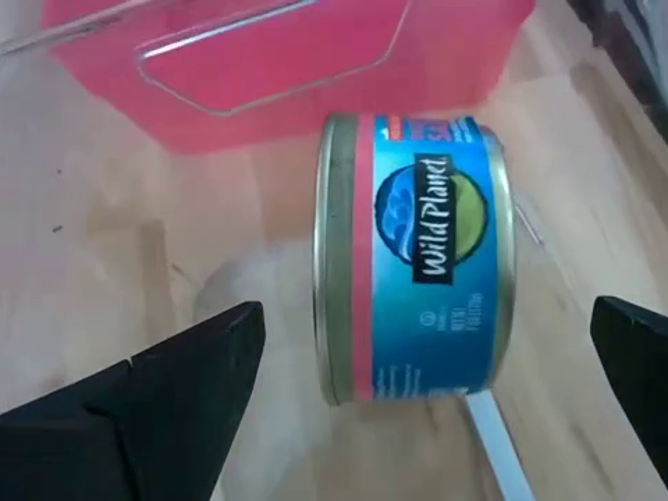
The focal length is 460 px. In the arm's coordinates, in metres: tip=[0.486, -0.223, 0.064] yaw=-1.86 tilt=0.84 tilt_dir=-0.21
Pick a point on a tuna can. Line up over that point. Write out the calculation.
Tuna can: at (412, 258)
Going straight down, the gripper lands at: (439, 323)
Error right in the picture ~ -0.006 m
Error up in the picture ~ 0.010 m
Picture right, in the arm's axes = (cos(yaw), sin(yaw)) = (cos(-1.86), sin(-1.86)) = (-0.285, -0.958)
Picture up, in the arm's axes = (-sin(yaw), cos(yaw)) = (0.958, -0.285)
Move = error right * picture right + error up * picture up = -0.006 * (-0.285, -0.958) + 0.010 * (0.958, -0.285) = (0.011, 0.003) m
Target = tip + move = (0.486, -0.223) + (0.011, 0.003) = (0.497, -0.220) m
Distance to move = sqrt(0.011**2 + 0.003**2) = 0.011 m
Already lined up (within 0.02 m)? 0.011 < 0.02, so yes
